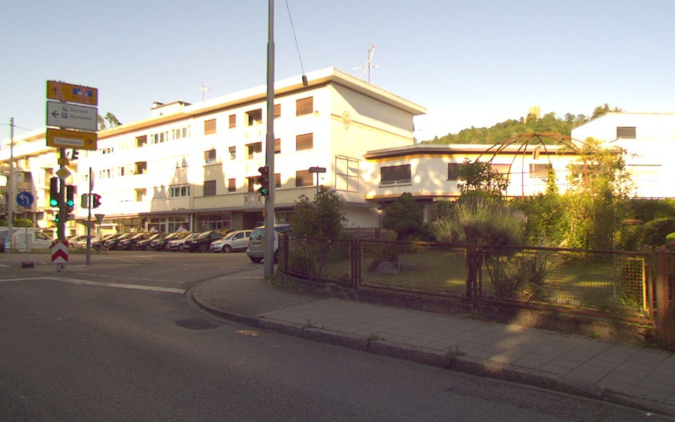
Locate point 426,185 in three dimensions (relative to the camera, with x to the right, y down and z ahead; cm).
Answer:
(664, -186, 3757)

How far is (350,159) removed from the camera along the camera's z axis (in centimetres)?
3892

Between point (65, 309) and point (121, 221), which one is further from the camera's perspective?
point (121, 221)

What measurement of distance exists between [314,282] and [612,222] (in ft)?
28.2

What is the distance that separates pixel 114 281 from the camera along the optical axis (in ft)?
50.8

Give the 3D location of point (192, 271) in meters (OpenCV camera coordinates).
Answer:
(-5.28, 2.14, 18.64)

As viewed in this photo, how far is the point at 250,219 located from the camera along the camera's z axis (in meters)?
44.0

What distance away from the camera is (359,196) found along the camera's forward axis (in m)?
40.2

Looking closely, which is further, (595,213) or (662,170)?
(662,170)

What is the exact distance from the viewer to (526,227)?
7.69 metres

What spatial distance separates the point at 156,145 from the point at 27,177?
30.8 metres

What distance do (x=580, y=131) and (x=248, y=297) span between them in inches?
1616

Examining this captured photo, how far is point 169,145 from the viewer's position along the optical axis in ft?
167

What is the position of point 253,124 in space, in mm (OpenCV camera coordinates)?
(-7378, -7382, 44917)

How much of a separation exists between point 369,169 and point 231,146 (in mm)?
12691

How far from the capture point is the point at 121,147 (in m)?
57.1

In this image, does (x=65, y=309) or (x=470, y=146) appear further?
(x=470, y=146)

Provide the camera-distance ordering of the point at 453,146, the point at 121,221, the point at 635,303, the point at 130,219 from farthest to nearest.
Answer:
the point at 121,221 → the point at 130,219 → the point at 453,146 → the point at 635,303

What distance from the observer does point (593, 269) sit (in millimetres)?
12270

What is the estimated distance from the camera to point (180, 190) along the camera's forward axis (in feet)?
163

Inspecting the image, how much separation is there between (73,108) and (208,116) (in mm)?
27162

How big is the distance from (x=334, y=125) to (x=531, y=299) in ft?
104

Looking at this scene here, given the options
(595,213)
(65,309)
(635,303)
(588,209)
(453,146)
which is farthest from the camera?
(453,146)
